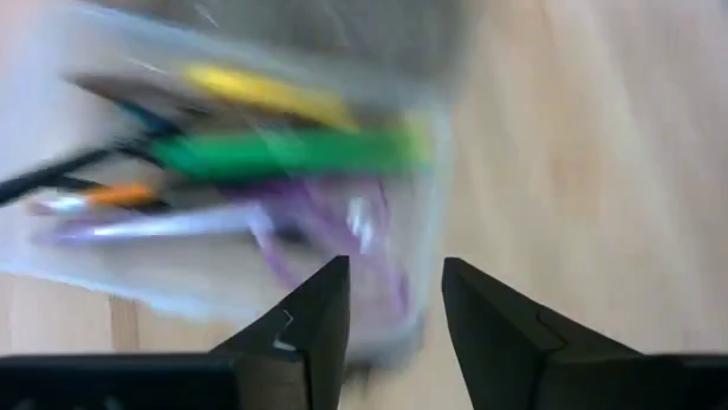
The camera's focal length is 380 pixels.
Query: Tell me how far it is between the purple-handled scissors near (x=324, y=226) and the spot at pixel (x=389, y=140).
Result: 6.9 centimeters
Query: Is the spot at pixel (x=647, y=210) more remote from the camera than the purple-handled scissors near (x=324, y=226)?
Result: yes
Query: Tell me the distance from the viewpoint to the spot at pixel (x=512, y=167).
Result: 25.6 centimeters
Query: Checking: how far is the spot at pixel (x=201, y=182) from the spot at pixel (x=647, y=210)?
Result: 29.4 centimeters
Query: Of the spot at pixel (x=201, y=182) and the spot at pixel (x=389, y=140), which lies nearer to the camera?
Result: the spot at pixel (x=201, y=182)
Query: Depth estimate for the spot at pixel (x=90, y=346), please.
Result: 18.5 centimeters
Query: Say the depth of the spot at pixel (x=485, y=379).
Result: 7.8 centimeters
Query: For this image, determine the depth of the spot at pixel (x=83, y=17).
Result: 23.1 centimeters
